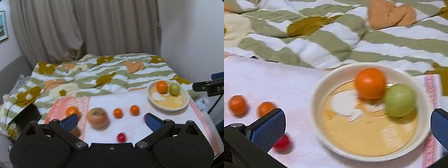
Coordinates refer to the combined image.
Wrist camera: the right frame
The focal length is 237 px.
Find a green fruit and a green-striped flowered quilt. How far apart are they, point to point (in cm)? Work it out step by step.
Green fruit: pixel (399, 100), depth ≈ 36.3 cm
Green-striped flowered quilt: pixel (321, 25), depth ≈ 88.0 cm
Gap across the image ≈ 26.9 cm
Depth gap = 88.0 - 36.3 = 51.7 cm
Distance = sqrt(gap across the image^2 + depth gap^2) = sqrt(26.9^2 + 51.7^2) = 58.3 cm
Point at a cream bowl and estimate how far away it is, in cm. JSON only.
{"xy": [321, 120], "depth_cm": 37.0}
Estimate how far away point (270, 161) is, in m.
0.07
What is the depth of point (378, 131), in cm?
36.3
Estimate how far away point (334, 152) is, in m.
0.30
